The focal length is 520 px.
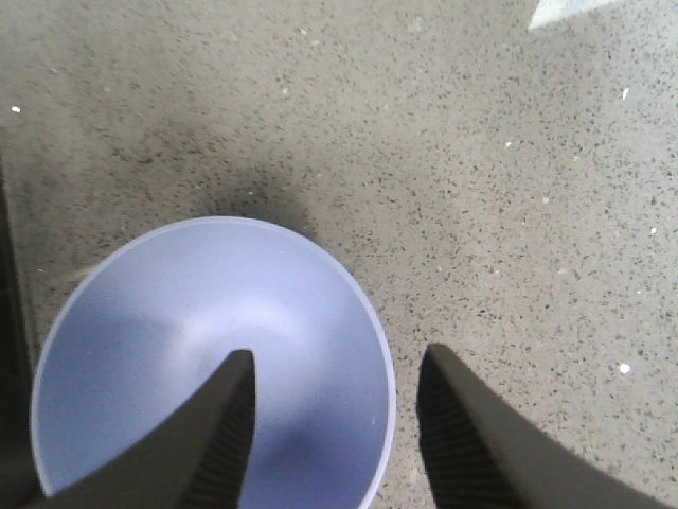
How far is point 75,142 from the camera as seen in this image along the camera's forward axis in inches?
12.88

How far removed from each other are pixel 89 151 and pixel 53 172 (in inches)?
1.00

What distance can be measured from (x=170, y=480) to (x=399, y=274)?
230mm

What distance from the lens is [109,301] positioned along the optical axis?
234mm

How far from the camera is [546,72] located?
31.2 centimetres

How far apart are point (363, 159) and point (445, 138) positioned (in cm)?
5.0

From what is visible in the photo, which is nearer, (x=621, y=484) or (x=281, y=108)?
(x=621, y=484)

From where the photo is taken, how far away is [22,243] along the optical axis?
0.31 meters

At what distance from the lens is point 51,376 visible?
22.2 cm

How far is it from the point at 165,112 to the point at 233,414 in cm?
27.6

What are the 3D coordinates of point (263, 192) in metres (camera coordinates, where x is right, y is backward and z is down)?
(-0.048, -0.309, -0.030)

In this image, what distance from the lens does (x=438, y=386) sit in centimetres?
9.8

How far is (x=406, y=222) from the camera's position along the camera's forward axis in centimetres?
29.7

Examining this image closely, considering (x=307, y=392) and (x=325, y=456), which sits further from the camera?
(x=307, y=392)

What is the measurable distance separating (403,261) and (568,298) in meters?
0.09

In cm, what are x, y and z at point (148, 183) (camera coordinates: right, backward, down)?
(-11.8, -31.6, -3.6)

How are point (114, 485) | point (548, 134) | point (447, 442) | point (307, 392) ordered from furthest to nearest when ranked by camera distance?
point (548, 134), point (307, 392), point (447, 442), point (114, 485)

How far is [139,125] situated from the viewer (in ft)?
1.07

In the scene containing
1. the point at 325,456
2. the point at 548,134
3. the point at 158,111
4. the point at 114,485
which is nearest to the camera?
the point at 114,485

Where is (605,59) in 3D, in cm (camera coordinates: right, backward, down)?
(15.6, -31.1, -10.9)

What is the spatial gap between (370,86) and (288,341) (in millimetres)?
162

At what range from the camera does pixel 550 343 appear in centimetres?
27.5
